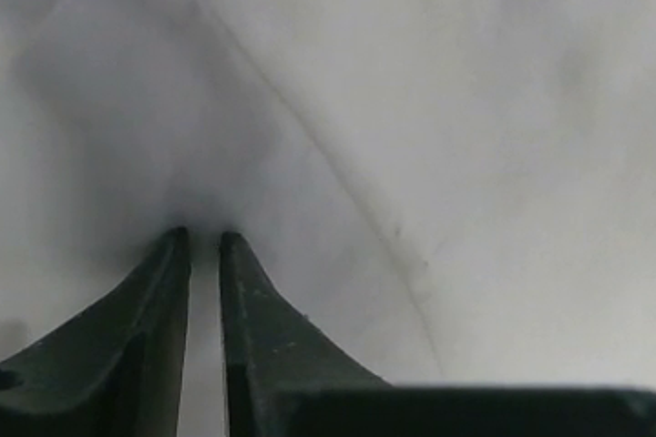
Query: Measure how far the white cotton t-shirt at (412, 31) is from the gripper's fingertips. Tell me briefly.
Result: Estimated at 6 centimeters.
